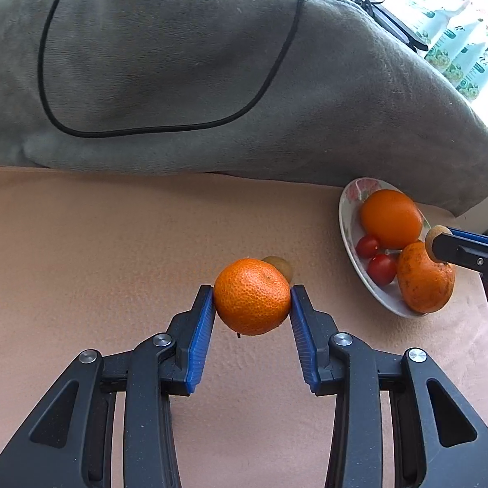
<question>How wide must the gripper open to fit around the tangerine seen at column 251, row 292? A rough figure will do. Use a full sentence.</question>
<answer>The real-world width of the tangerine seen at column 251, row 292 is close to 3 centimeters.</answer>
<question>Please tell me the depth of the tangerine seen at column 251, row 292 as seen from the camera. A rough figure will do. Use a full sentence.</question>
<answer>The range from the camera to the tangerine seen at column 251, row 292 is 10 centimeters.</answer>
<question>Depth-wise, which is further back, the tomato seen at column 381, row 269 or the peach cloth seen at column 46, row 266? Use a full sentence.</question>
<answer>Of the tomato seen at column 381, row 269 and the peach cloth seen at column 46, row 266, the more distant from the viewpoint is the tomato.</answer>
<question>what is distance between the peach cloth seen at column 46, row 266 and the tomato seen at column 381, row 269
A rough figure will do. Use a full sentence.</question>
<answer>Between the peach cloth seen at column 46, row 266 and the tomato seen at column 381, row 269, the distance is 30 centimeters.</answer>
